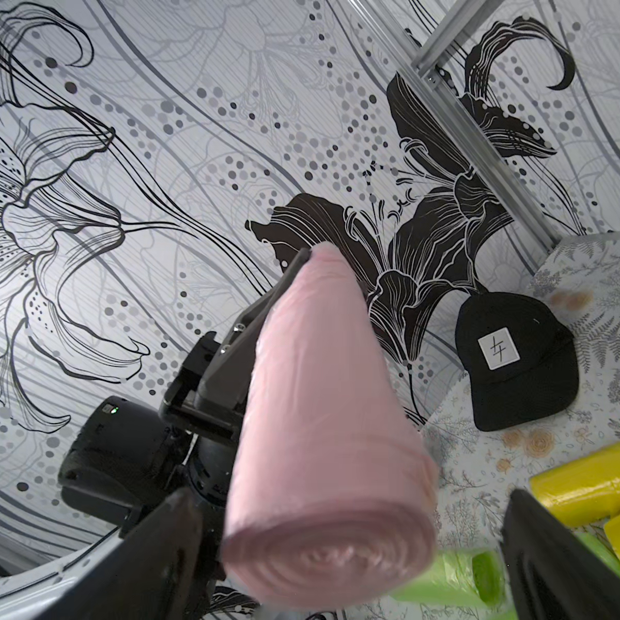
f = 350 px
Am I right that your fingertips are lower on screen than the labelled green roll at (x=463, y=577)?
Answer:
no
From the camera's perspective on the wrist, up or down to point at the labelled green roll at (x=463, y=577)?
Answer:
down
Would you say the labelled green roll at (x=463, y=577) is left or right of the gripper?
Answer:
right
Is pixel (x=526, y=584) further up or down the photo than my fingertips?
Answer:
down
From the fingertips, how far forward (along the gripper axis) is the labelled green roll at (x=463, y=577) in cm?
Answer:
15
